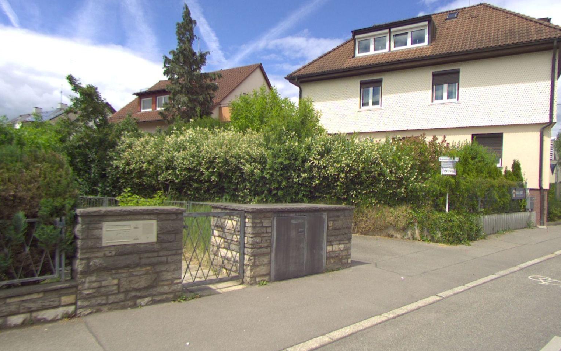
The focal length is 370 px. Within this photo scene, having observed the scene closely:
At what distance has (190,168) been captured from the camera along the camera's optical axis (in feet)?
40.5

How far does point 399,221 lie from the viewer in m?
10.2

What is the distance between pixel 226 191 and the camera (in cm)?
1241

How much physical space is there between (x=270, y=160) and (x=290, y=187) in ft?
3.66

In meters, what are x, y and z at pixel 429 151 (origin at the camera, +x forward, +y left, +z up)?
(10.73, -4.33, 0.66)

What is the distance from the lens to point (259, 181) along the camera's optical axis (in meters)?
11.6

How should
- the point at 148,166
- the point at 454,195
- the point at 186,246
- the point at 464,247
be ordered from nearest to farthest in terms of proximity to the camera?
the point at 186,246, the point at 464,247, the point at 454,195, the point at 148,166

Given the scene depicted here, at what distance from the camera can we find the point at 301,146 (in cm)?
1129

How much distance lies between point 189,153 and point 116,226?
8.07 metres

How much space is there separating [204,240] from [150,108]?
2145 centimetres

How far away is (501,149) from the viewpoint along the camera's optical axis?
617 inches

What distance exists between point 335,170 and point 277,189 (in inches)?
75.5

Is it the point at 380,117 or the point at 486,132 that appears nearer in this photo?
the point at 486,132

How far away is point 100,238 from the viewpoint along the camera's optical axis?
13.2 ft

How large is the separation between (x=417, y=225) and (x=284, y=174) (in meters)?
4.12

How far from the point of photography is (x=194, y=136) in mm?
12817

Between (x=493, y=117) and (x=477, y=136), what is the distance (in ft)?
5.59

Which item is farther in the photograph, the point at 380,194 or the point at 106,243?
the point at 380,194

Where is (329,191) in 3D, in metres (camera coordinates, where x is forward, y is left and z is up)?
(11.17, -1.48, -0.46)

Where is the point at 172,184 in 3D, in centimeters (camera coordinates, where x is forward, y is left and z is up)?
(1269, 374, -29)

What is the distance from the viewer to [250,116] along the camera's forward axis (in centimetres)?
1588

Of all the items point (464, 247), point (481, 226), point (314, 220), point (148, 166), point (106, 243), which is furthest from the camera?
point (148, 166)

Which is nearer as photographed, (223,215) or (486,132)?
(223,215)
